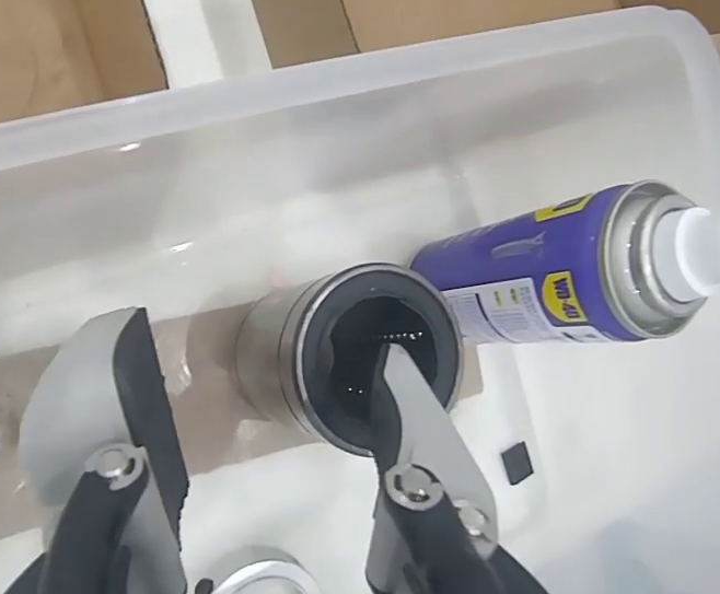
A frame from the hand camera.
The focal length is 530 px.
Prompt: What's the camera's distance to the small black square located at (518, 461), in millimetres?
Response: Somewhere near 254 millimetres.

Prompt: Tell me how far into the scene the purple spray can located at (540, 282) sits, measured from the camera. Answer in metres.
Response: About 0.163 metres.

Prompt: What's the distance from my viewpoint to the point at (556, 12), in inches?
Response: 11.2 inches or so.

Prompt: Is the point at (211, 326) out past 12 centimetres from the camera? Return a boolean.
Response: True

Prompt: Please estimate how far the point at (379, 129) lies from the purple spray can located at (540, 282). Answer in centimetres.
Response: Roughly 6.4 centimetres.

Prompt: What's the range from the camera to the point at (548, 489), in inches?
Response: Maybe 10.3 inches.

